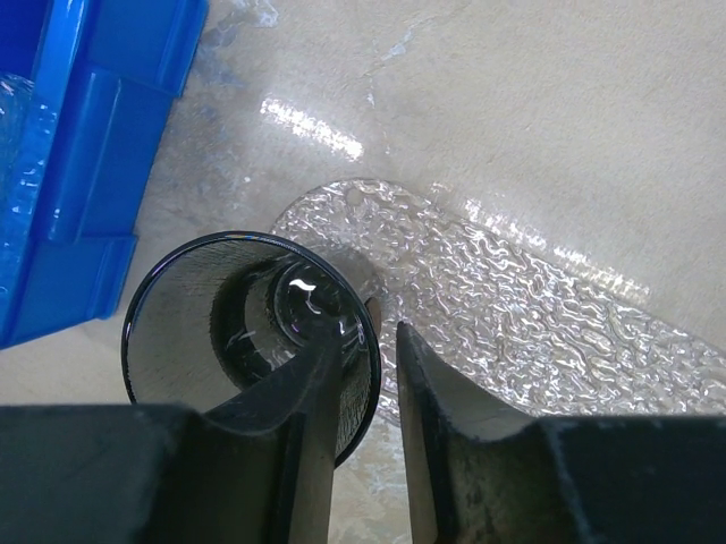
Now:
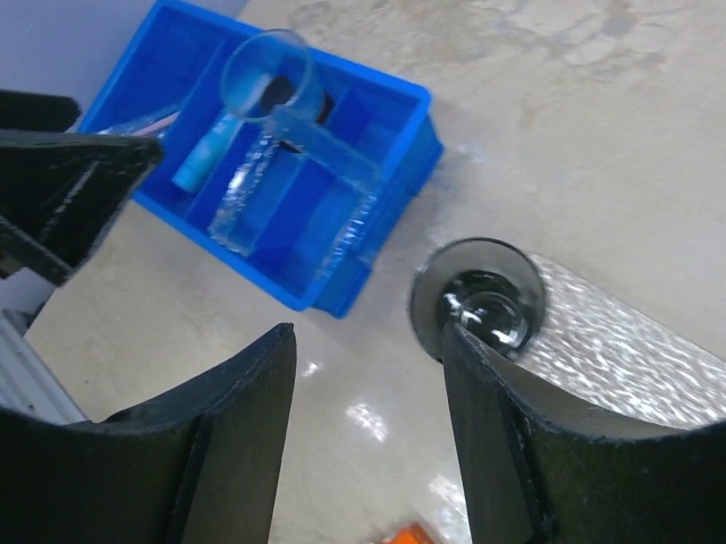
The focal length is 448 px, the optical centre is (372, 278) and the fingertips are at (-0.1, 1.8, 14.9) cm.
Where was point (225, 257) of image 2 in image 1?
out of view
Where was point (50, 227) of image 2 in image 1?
out of view
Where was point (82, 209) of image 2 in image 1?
out of view
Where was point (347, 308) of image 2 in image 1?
[112, 301]
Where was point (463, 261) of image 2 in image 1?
[235, 254]
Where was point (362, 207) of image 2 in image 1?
[23, 158]
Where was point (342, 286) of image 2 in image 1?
[81, 276]
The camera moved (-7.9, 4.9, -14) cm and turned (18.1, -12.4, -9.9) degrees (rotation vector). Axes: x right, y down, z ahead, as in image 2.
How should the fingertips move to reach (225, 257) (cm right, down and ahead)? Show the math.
Match in image 1: out of view, so can't triangulate
Depth by eye ≈ 36.8 cm
Right of the camera = (x − centre x) × depth / focal length = (225 − 372) × 36.8 / 448 = -12.1 cm
Down from the camera = (y − centre y) × depth / focal length = (257 − 278) × 36.8 / 448 = -1.7 cm
Offset = (right, down, depth) − fingertips = (-12.1, -1.7, 36.8) − (-0.1, 1.8, 14.9) = (-12.0, -3.5, 21.9) cm
Between the fingers? no
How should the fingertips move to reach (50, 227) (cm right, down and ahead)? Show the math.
Match in image 1: out of view, so can't triangulate
Depth by eye ≈ 19.3 cm
Right of the camera ≈ -14.1 cm
Down from the camera ≈ -2.3 cm
Offset = (right, down, depth) − fingertips = (-14.1, -2.3, 19.3) − (-0.1, 1.8, 14.9) = (-14.0, -4.1, 4.4) cm
Between the fingers? no
